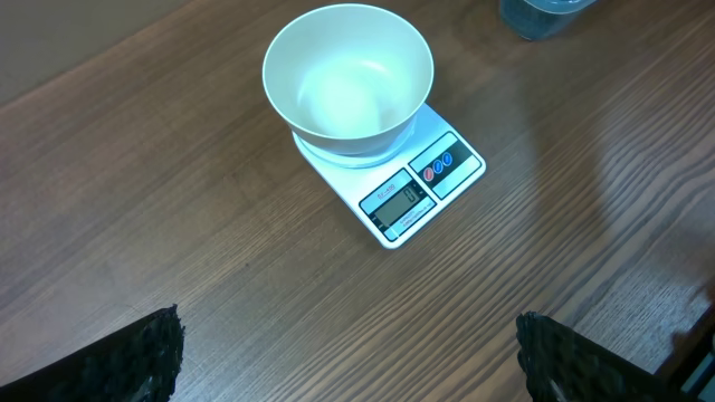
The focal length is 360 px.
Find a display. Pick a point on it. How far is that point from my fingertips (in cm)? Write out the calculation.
Where the fingertips would meet: pixel (354, 330), depth ≈ 9.5 cm
Display: pixel (406, 199), depth ≈ 39.2 cm
Forward = object depth − fingertip depth = 39.2 − 9.5 = 29.7 cm
Right of the fingertips ≈ 5.2 cm
Down from the fingertips ≈ -3.7 cm
Total distance = √(forward² + right² + down²) = √(29.7² + 5.2² + (-3.7)²) = 30.4 cm
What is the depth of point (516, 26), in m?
0.479
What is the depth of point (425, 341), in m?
0.361
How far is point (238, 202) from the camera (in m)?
0.415
